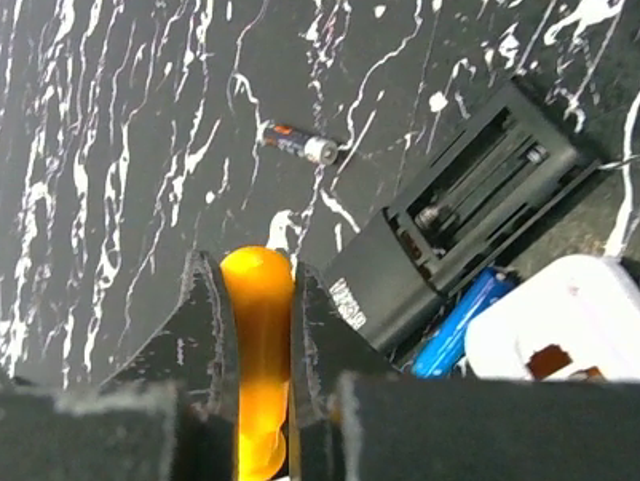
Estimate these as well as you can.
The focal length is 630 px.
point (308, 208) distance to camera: 26 cm
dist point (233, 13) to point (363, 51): 10 cm
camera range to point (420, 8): 22 cm
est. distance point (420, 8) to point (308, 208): 9 cm
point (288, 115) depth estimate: 27 cm
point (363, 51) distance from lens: 24 cm
